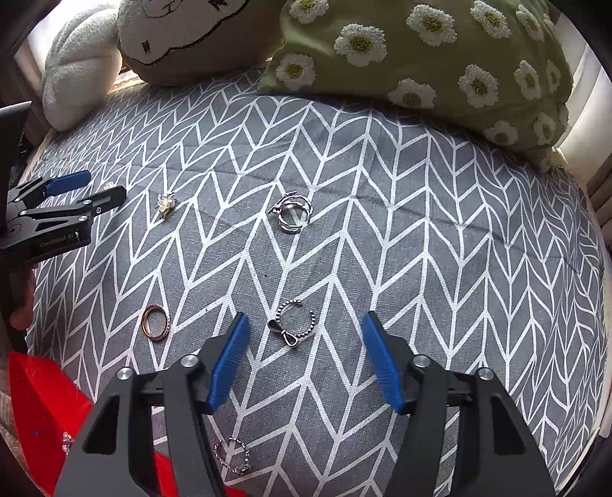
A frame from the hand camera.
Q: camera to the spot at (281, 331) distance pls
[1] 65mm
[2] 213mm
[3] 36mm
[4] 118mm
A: 4
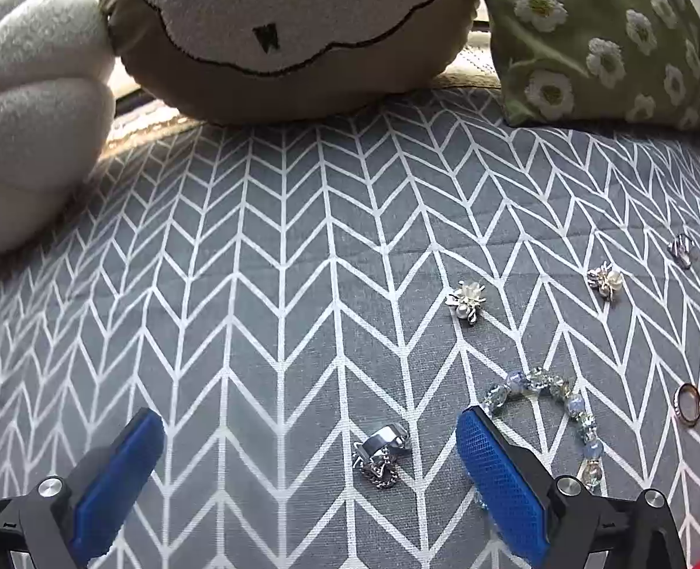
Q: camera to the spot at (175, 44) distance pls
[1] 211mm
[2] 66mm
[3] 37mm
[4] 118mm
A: 1
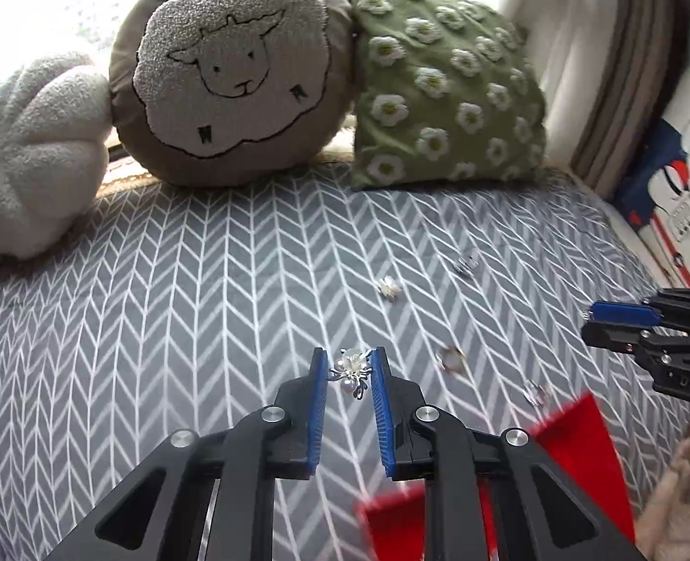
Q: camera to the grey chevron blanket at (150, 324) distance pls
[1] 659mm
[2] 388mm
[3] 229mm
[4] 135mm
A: 3
